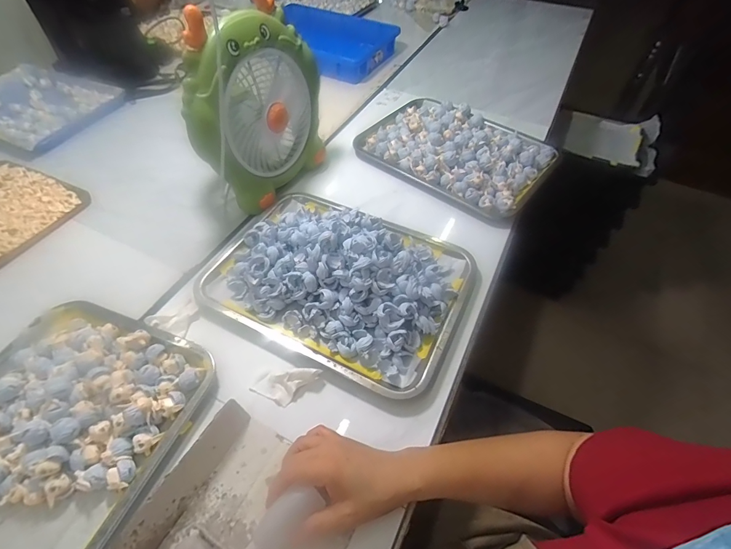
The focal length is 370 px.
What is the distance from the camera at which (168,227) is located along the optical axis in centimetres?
64.8

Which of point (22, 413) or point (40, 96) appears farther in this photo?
point (40, 96)

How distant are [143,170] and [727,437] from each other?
189.6 cm

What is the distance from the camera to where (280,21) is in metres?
0.543

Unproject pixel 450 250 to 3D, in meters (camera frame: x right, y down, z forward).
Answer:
(0.130, -0.037, 0.568)

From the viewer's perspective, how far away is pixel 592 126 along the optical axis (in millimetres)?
1017

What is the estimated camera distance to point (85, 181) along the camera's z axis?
2.276 feet

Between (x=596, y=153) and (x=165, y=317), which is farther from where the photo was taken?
(x=596, y=153)

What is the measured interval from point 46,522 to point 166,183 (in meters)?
0.534

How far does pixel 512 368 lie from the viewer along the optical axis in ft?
5.242

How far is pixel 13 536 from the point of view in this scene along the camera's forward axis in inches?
14.10

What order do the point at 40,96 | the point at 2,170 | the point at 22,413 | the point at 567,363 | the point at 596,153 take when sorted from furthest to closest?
1. the point at 567,363
2. the point at 596,153
3. the point at 40,96
4. the point at 2,170
5. the point at 22,413

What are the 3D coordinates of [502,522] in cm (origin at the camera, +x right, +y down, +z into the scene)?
(16.8, 30.3, 45.4)

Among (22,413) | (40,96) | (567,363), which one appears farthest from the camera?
(567,363)

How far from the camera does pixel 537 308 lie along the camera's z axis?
4.945 ft

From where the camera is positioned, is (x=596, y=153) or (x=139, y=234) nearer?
(x=139, y=234)

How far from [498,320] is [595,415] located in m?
0.508

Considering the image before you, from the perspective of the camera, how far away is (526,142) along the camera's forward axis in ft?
2.459

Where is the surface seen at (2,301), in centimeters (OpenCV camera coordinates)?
(-53.8, 4.1, 55.0)

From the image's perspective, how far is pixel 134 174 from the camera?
2.334 ft

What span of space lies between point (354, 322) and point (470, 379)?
0.831 metres

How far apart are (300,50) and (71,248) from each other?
49.6 centimetres

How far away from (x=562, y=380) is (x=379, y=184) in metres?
1.289
